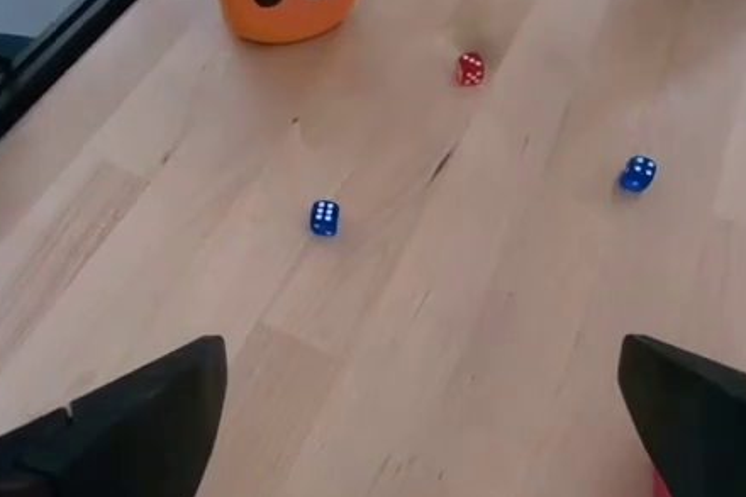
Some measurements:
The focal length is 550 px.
1. In a left-right flipped copy of this image, is the gripper to the right or left of the red die at (470, 65)?
[A] left
[B] right
B
2. Should someone push the red die at (470, 65) leftward, as the camera sees it, to bring it within the gripper's reach?
[A] no
[B] yes
B
3. Suppose the photo is turned upside down. Does the small blue die at (326, 209) end up nearer the bottom than the red die at (470, 65)?
[A] no
[B] yes
A
